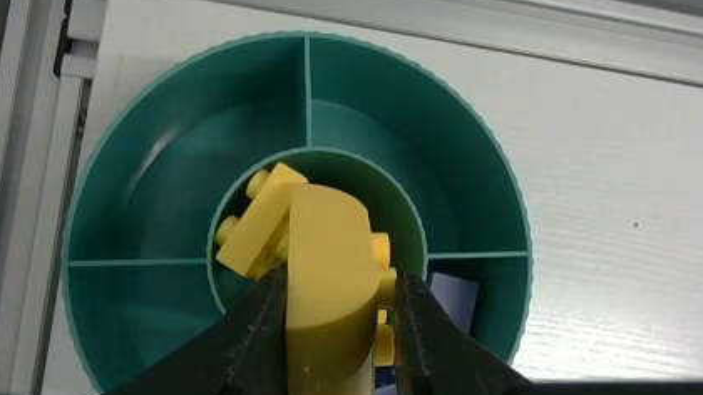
Does the ray from the fingers go within 0.9 in of the round teal container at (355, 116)? Yes or no? No.
How far should I advance the hand so its fingertips are level with the round teal container? 4.6 in.
